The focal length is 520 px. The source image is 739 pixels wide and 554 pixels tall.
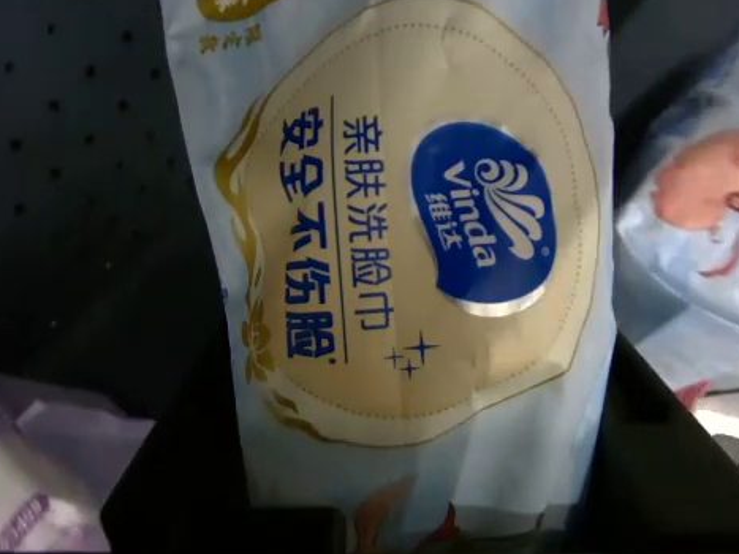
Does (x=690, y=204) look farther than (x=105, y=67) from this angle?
No

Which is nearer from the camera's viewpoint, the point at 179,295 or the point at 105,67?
the point at 105,67

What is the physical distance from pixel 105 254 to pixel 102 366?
7.0 centimetres

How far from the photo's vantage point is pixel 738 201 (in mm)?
174

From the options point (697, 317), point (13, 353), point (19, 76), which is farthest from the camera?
point (13, 353)

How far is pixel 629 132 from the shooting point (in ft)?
1.03

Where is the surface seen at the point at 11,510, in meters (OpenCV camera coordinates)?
(-0.132, 0.086, 0.185)

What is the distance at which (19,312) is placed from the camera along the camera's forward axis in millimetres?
293

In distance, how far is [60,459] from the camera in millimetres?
206

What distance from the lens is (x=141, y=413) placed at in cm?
29.9

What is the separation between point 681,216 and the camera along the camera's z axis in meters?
0.18

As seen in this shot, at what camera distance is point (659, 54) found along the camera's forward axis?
13.00 inches

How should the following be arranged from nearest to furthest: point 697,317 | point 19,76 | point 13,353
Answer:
1. point 697,317
2. point 19,76
3. point 13,353

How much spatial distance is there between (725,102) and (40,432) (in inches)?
11.81

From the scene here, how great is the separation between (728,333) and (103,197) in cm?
30.8

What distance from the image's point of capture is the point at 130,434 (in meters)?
0.26

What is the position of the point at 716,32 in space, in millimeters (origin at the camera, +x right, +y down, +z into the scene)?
(224, -158, 333)

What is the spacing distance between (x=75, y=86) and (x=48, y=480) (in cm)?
18.3

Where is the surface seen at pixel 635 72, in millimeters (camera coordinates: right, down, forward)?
(168, -130, 328)

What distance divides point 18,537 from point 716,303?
256 millimetres

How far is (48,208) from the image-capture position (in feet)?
0.90

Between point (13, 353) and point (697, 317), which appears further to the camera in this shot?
point (13, 353)

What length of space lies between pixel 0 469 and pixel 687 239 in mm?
261
